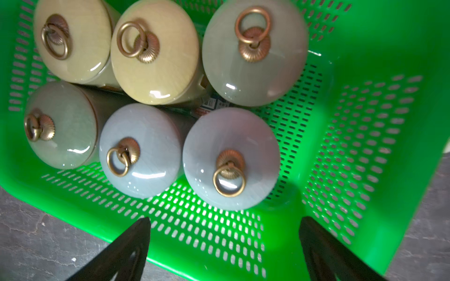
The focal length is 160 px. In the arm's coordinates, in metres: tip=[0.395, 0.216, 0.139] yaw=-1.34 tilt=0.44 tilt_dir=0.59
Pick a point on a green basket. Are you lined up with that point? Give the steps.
Green basket: pixel (360, 121)
Spot straight below the gripper: (229, 203)
Error right in the picture ≈ 0.114 m
Error up in the picture ≈ 0.064 m
Picture right, in the arm's axes = (cos(yaw), sin(yaw)) = (cos(-1.34), sin(-1.34)) = (0.229, -0.973)
Picture up, in the arm's axes = (-sin(yaw), cos(yaw)) = (0.973, 0.229)
Move = error right · picture right + error up · picture up = 0.114 · (0.229, -0.973) + 0.064 · (0.973, 0.229) = (0.088, -0.096) m
Target = tip + move = (0.395, 0.216) + (0.088, -0.096) = (0.483, 0.120) m
Distance to move = √(0.088² + (-0.096)²) = 0.130 m
Lined up (within 0.02 m)? 0.130 ≥ 0.02, so no
